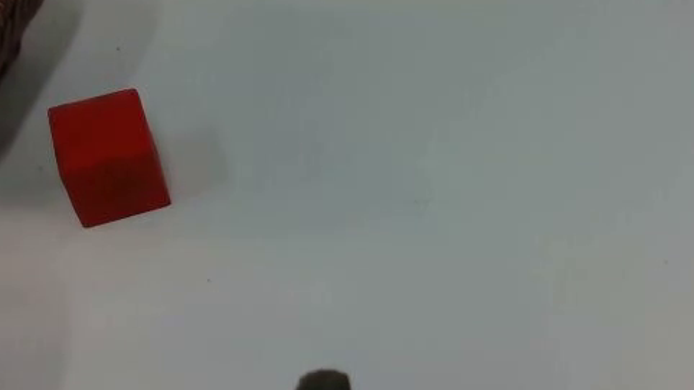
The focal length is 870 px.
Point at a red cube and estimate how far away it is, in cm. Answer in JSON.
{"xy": [107, 157], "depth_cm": 45.5}
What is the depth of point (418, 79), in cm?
56.0
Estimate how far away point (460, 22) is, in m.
0.596
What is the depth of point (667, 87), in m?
0.552
